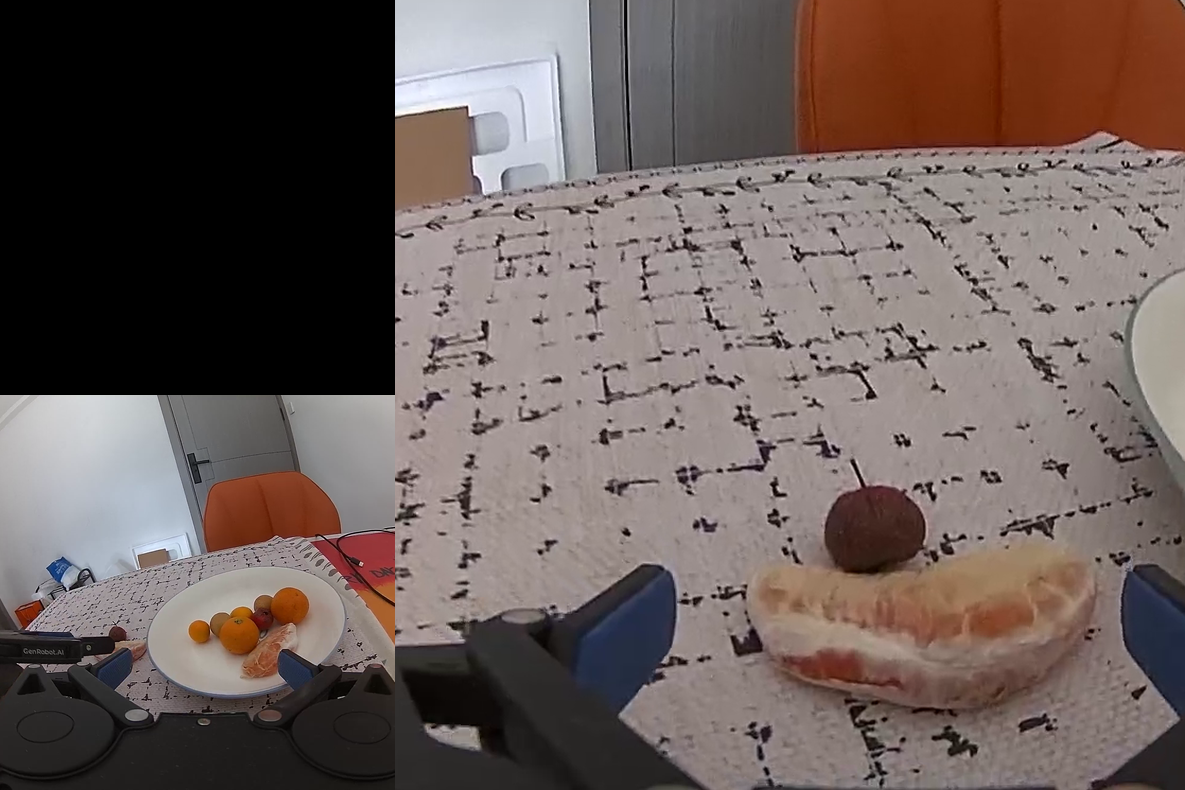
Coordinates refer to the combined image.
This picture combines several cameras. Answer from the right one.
the orange chair seen at (1002, 27) depth estimate: 0.73 m
the peeled pomelo wedge seen at (924, 638) real-world length: 0.08 m
the peeled pomelo wedge seen at (924, 638)/the dark red lychee seen at (874, 527) farther from lens: the dark red lychee
